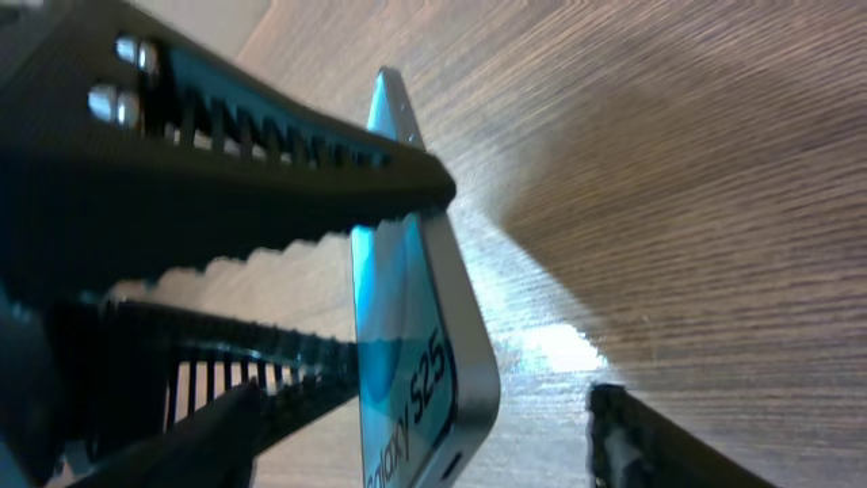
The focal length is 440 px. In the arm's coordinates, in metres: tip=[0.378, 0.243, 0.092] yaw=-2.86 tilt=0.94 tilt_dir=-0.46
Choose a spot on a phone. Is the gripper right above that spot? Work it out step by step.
Phone: pixel (428, 395)
Spot straight below the gripper: (428, 404)
Error right in the picture ≈ 0.014 m
Error up in the picture ≈ 0.005 m
Picture right, in the arm's axes = (cos(yaw), sin(yaw)) = (cos(-2.86), sin(-2.86)) = (-0.961, -0.278)
Picture up, in the arm's axes = (-sin(yaw), cos(yaw)) = (0.278, -0.961)
Move = error right × picture right + error up × picture up = 0.014 × (-0.961, -0.278) + 0.005 × (0.278, -0.961) = (-0.012, -0.009) m
Target = tip + move = (0.378, 0.243) + (-0.012, -0.009) = (0.366, 0.234) m
Length of the move = √((-0.012)² + (-0.009)²) = 0.015 m
Lined up (within 0.02 m)? 0.015 < 0.02, so yes
